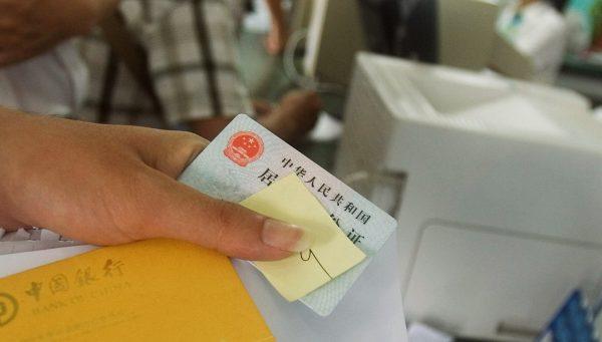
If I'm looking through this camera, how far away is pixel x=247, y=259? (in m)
0.357 m
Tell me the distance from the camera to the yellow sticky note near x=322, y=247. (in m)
0.351 m
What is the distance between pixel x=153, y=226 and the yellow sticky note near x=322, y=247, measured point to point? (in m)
0.077 m
